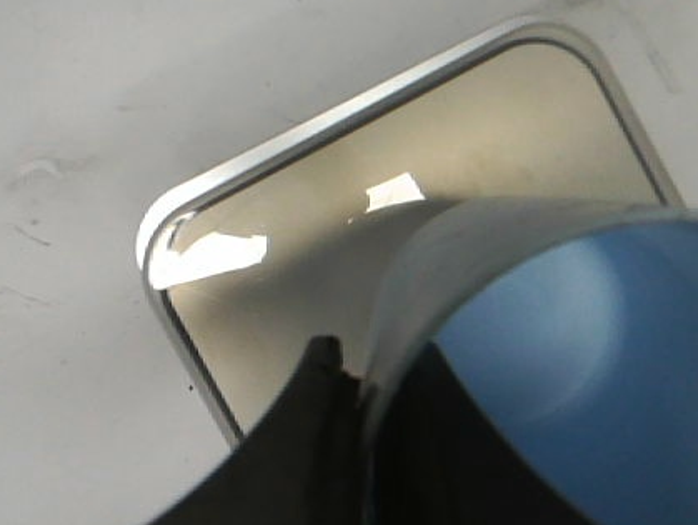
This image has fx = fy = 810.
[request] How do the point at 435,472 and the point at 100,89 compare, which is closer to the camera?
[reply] point at 435,472
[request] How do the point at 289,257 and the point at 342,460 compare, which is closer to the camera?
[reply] point at 342,460
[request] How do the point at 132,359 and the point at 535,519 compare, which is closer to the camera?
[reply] point at 535,519
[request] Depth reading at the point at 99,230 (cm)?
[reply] 25.3
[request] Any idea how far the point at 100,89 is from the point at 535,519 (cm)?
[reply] 21.1
